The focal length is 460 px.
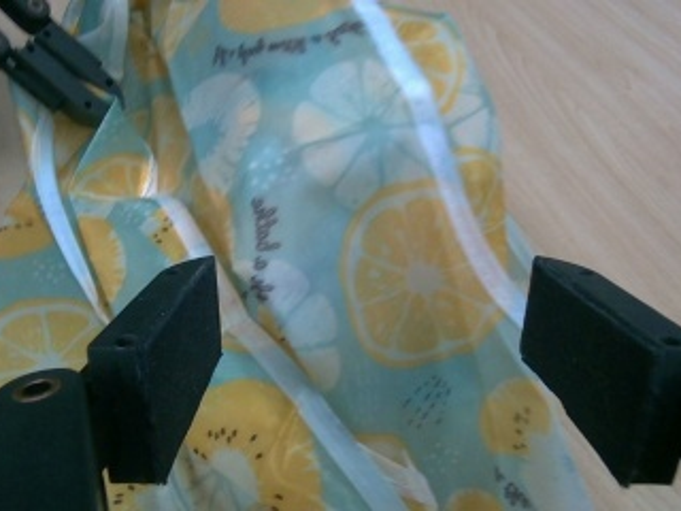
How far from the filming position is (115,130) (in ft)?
0.631

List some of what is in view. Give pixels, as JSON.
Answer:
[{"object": "bag", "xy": [394, 243]}]

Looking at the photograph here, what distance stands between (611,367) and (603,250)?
19.9cm

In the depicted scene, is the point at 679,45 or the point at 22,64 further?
the point at 679,45

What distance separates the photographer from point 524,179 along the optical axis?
268mm

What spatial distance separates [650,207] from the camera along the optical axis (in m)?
0.267

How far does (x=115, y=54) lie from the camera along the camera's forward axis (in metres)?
0.201

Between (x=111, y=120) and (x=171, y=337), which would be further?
(x=111, y=120)

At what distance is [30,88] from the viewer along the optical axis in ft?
0.596

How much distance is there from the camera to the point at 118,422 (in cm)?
6.6

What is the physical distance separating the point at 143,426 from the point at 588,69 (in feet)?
1.204

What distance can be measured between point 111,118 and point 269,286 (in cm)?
10.7

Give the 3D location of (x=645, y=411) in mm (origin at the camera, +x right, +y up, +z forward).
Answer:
(45, -23, 68)

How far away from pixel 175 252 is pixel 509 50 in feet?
0.938

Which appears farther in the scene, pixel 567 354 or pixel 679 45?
pixel 679 45

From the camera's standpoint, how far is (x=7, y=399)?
0.061 meters

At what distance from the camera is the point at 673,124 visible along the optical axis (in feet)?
1.006

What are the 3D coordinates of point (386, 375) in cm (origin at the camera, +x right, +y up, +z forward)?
(1.4, -3.8, 14.5)
